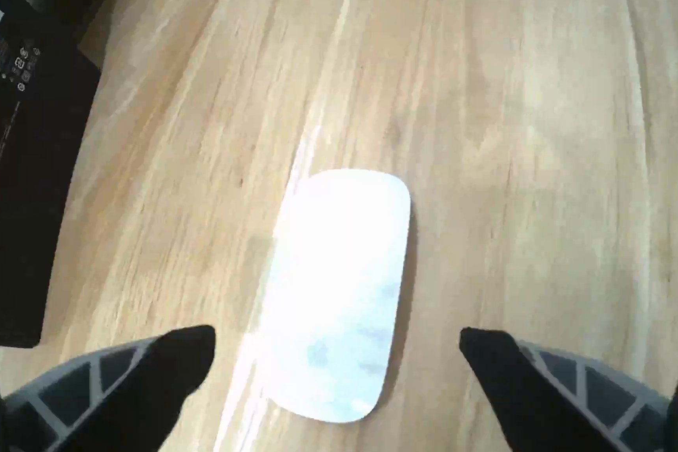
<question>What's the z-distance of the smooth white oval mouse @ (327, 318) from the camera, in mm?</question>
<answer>157</answer>
